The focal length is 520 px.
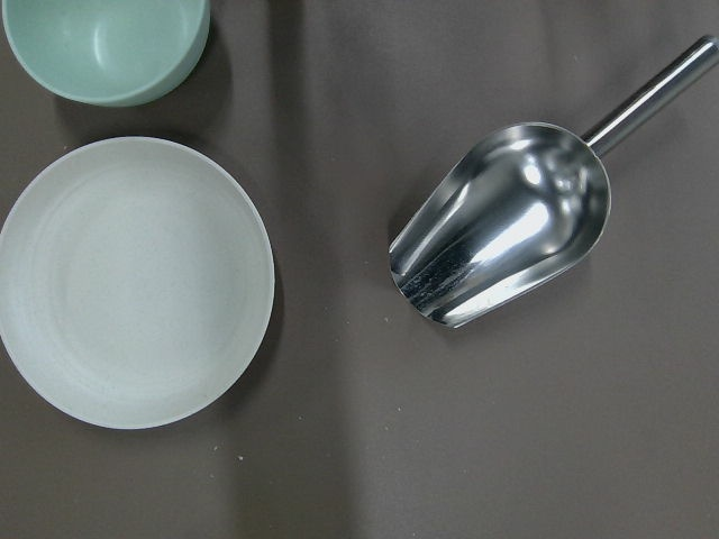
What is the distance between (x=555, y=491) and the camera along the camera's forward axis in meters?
0.35

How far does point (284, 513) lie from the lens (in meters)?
0.37

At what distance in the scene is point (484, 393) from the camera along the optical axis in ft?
1.17

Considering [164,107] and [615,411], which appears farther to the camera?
[164,107]

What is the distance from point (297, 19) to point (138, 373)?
11.03 inches

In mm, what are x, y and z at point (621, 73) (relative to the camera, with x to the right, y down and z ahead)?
(180, -134, 357)

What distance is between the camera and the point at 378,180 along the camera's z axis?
14.50 inches

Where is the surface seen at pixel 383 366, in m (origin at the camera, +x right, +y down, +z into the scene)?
(0.016, 0.069, 0.364)

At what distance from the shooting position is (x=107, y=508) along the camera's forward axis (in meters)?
0.38

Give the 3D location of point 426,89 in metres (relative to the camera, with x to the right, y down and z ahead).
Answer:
(0.046, -0.126, 0.367)

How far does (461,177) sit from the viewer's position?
0.33 meters

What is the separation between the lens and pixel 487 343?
359 mm

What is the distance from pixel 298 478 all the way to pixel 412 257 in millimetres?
175

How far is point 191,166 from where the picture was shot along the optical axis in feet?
1.19

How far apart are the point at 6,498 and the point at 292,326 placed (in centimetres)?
25.0

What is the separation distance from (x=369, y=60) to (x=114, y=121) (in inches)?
7.64

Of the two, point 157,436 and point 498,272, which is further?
point 157,436

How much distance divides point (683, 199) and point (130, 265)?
390 millimetres

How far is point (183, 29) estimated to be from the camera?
0.37 meters

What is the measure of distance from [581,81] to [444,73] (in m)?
0.09
